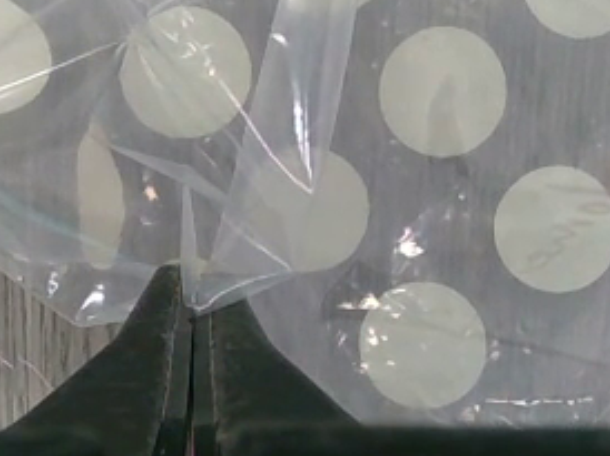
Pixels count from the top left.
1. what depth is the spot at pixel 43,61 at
~18.7 cm.
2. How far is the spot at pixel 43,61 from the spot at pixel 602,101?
~12.7 cm.
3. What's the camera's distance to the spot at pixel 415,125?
~20.1 cm.
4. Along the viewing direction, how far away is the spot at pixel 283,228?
~20.2 cm.
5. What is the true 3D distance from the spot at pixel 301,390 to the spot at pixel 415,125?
~11.8 cm.
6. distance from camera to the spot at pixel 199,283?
~13.6 cm.
